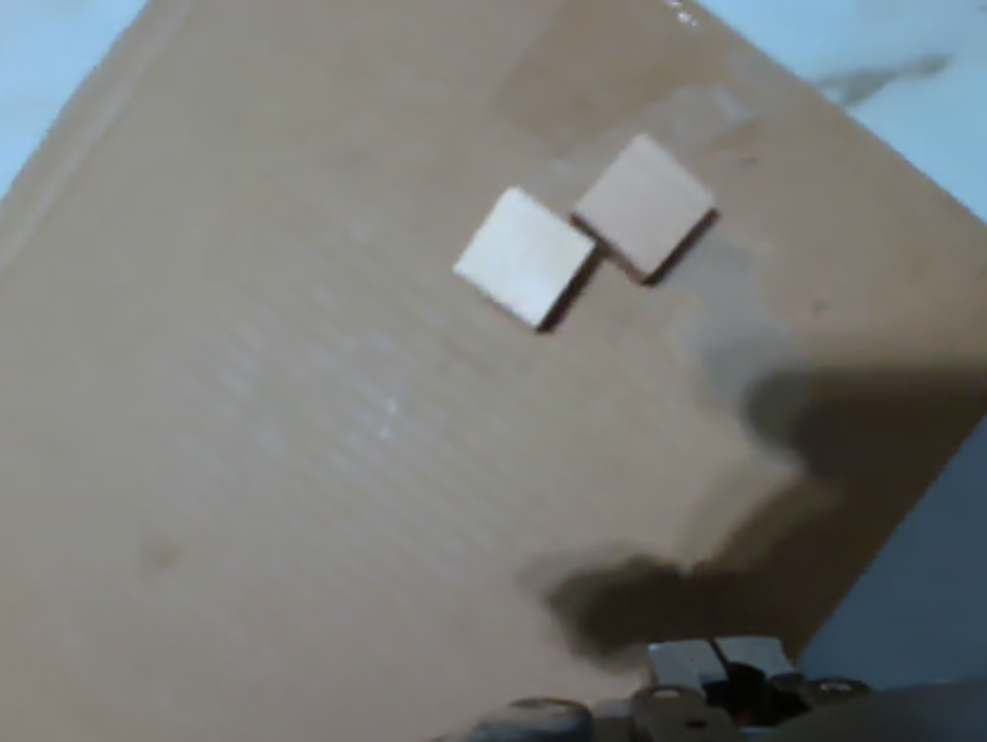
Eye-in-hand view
Prompt: Which image half, left or right, should the arm drop a lid in so it shares a side with the part of the cardboard @ column 225, row 499?
Response: left

Prompt: Pushing the cardboard @ column 225, row 499 leftward: does that bring it nearer the image centre?
Response: no

